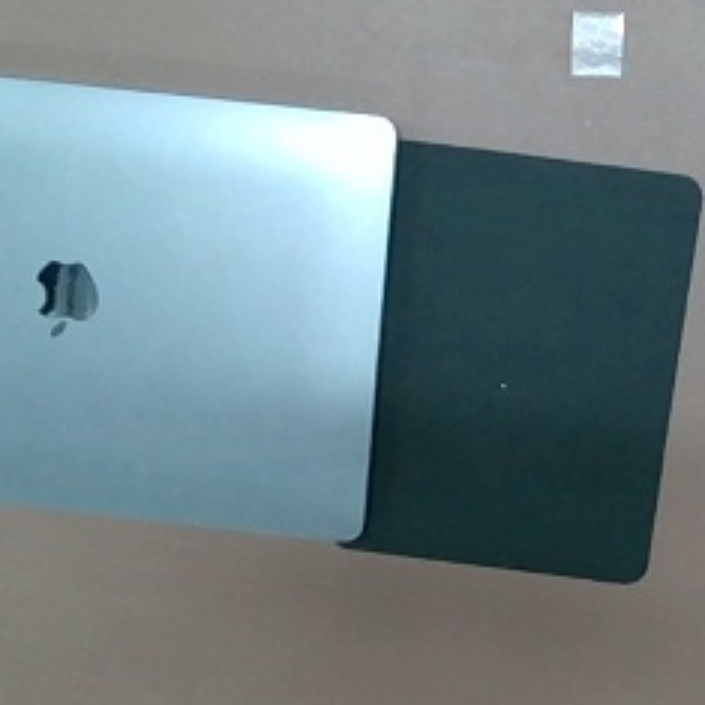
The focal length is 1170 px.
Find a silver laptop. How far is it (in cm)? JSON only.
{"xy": [91, 298], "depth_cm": 56.8}
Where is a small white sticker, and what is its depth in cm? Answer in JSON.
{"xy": [598, 34], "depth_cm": 55.2}
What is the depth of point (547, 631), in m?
0.60
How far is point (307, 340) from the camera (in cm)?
56.8
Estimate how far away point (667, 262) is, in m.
0.57
